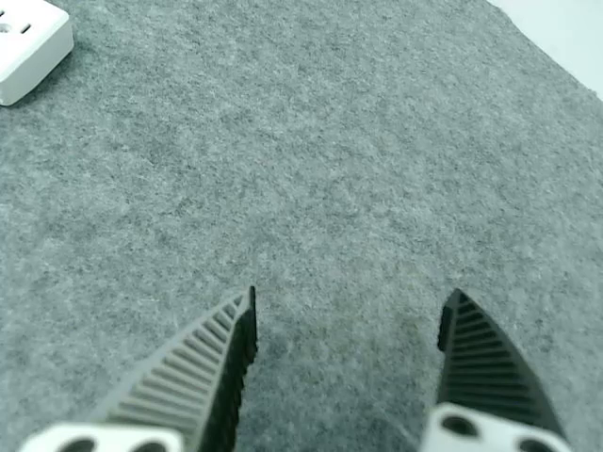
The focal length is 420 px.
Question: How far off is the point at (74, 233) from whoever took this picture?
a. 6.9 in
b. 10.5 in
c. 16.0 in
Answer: a. 6.9 in

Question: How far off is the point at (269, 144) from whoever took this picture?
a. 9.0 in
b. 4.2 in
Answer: a. 9.0 in

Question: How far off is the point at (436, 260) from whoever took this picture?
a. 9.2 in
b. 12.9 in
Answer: a. 9.2 in

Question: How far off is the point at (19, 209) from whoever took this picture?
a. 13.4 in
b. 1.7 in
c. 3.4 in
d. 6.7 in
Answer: d. 6.7 in

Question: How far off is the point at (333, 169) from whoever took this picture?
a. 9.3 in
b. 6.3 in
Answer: a. 9.3 in

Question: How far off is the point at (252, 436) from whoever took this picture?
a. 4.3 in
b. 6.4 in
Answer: b. 6.4 in

